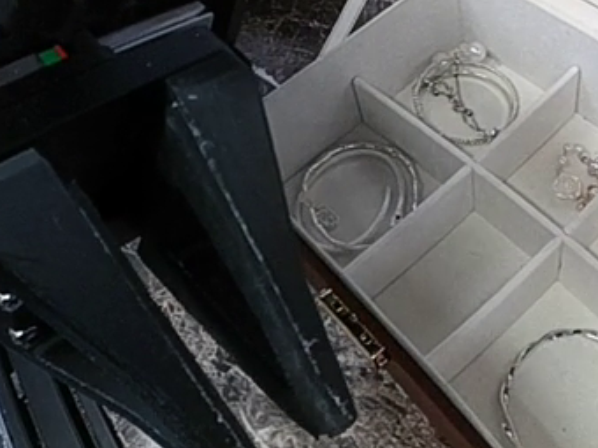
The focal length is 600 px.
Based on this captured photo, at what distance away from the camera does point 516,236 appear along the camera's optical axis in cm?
26.6

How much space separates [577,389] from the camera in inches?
9.01

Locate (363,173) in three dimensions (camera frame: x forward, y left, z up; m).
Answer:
(0.318, -0.034, 0.027)

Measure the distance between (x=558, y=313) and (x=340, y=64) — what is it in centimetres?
15.8

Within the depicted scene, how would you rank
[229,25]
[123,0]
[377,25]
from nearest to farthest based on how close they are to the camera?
[123,0] < [229,25] < [377,25]

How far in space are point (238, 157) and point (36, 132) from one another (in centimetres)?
3.9

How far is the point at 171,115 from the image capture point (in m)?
0.12

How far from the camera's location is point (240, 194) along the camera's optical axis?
0.12 metres

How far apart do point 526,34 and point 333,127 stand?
0.380ft

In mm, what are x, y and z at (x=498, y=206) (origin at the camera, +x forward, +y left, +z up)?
(263, -90, 8)

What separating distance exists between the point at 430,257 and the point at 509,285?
0.06 m

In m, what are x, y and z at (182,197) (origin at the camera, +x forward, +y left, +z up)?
(0.128, 0.025, 0.006)

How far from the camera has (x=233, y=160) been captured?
0.12m

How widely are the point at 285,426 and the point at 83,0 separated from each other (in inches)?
8.74

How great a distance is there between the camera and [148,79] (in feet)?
0.37

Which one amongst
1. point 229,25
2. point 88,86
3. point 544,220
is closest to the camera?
point 88,86

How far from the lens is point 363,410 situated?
0.840ft

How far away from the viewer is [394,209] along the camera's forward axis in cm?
30.2

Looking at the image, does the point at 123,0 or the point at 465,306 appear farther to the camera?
the point at 465,306

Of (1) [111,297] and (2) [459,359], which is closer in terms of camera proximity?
(1) [111,297]

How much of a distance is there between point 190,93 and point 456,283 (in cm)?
19.2

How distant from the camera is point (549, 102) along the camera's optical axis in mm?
273

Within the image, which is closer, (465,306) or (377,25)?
(465,306)
